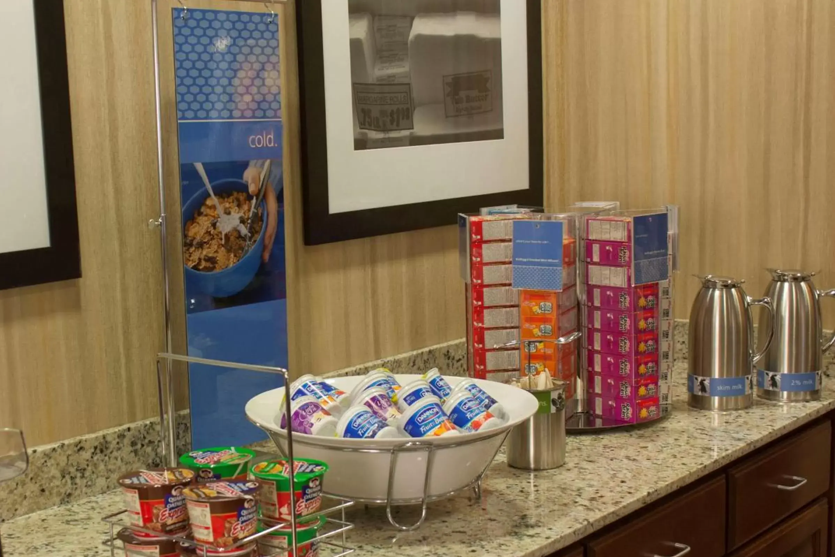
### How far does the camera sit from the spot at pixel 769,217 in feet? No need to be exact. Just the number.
10

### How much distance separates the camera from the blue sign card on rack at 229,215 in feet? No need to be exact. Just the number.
8

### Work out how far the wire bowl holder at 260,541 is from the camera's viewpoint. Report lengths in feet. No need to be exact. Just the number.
7

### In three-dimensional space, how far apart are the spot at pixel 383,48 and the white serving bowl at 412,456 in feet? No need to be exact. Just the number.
3

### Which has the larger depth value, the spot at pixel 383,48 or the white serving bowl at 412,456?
spot at pixel 383,48

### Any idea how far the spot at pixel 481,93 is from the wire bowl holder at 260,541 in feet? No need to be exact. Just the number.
4

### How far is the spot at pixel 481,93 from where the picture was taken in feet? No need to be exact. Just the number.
10

